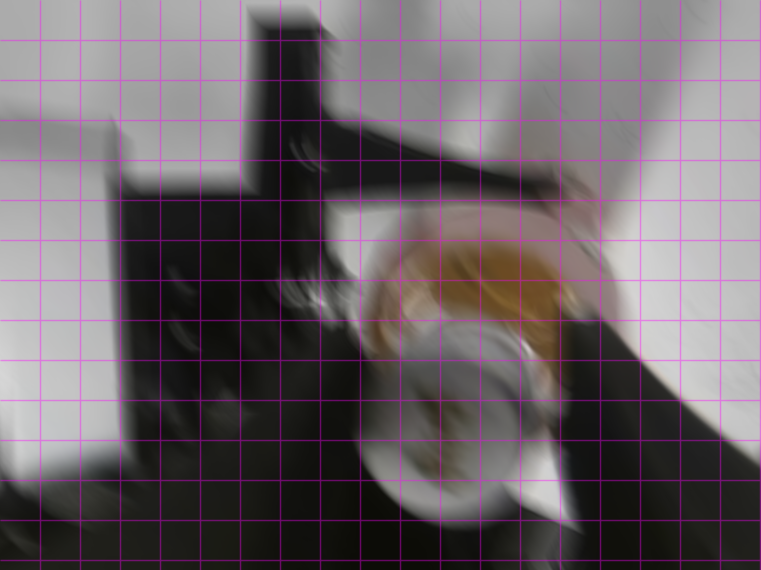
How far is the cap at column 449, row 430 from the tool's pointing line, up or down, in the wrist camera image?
4 mm down.
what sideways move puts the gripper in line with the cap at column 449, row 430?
2 mm left.
